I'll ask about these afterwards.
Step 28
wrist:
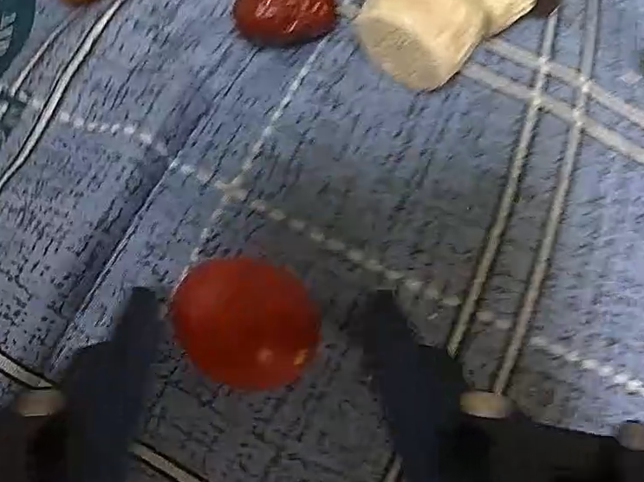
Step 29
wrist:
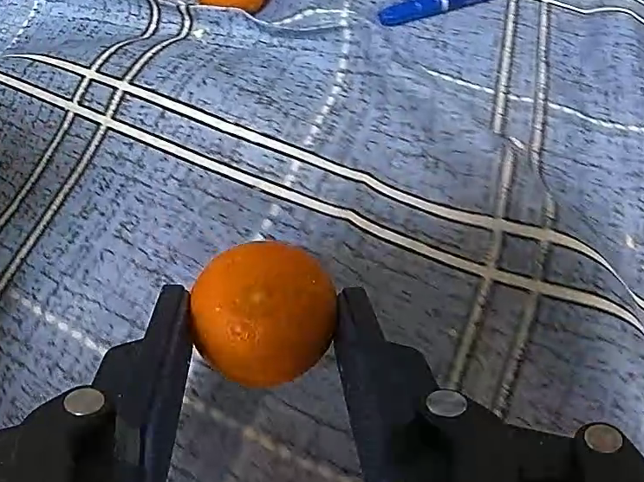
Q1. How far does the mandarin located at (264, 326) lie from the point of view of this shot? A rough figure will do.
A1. 104 millimeters

